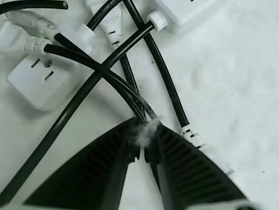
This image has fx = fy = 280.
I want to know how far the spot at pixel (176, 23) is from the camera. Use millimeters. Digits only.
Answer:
158
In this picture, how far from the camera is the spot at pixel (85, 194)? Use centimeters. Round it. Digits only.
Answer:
9
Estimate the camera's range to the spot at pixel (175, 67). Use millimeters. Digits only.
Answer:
179
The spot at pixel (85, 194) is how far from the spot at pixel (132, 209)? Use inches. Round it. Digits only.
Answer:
4
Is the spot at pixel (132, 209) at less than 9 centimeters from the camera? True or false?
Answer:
False
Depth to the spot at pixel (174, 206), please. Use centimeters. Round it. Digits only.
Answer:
8
